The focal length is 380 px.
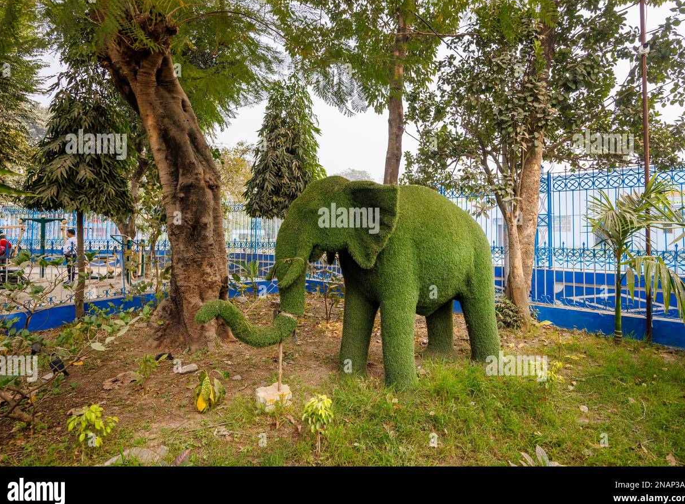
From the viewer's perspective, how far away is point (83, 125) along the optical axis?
23.1 feet

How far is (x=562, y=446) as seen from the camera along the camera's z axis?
327 centimetres

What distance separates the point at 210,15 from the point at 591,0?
23.7 feet

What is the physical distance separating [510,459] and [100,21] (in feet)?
15.6

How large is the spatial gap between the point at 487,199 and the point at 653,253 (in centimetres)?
278

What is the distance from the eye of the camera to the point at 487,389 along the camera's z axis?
4.00 meters

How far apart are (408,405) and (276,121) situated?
889cm

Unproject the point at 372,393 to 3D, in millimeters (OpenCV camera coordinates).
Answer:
(305, 1417, 3793)

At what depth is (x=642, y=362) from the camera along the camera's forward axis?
16.2 ft

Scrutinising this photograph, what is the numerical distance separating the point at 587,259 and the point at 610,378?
9.37 feet

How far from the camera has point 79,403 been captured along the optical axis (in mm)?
3958

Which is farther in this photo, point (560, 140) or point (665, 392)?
point (560, 140)

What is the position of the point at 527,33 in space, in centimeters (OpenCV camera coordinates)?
(327, -388, 656)

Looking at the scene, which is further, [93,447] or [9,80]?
[9,80]

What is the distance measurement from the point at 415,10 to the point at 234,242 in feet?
32.3

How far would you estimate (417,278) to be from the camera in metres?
3.97

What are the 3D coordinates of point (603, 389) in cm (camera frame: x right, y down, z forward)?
(296, 156, 426)

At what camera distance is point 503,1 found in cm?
319

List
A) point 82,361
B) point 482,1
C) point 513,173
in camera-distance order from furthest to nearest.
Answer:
point 513,173
point 82,361
point 482,1

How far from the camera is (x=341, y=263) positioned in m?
4.11

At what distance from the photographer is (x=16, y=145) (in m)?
10.4

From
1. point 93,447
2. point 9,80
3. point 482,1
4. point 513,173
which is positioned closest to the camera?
point 93,447

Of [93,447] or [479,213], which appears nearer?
[93,447]
